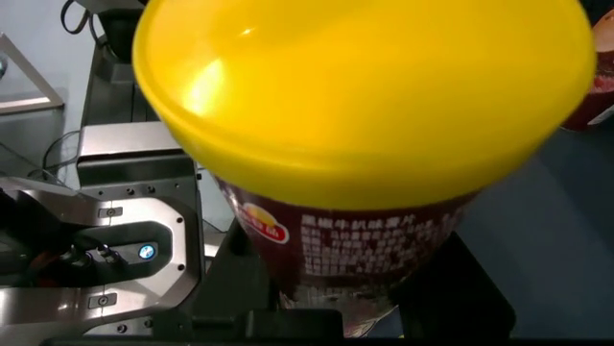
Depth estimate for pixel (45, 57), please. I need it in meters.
1.672 meters
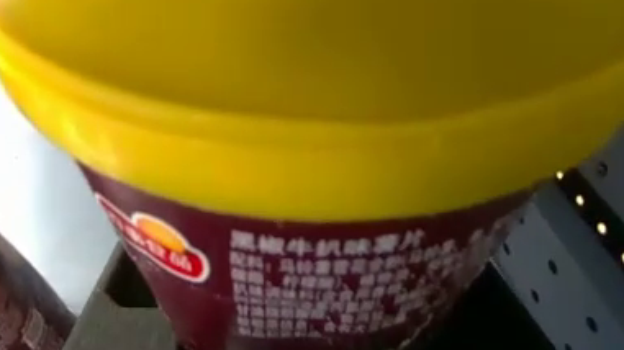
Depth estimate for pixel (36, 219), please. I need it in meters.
0.277 meters
